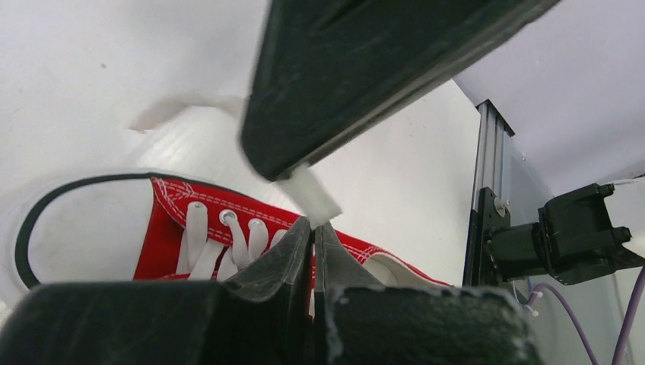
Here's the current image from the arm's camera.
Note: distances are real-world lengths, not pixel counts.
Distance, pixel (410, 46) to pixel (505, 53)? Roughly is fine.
56 centimetres
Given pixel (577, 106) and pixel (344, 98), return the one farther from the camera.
Pixel (577, 106)
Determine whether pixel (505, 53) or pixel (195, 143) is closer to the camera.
Pixel (195, 143)
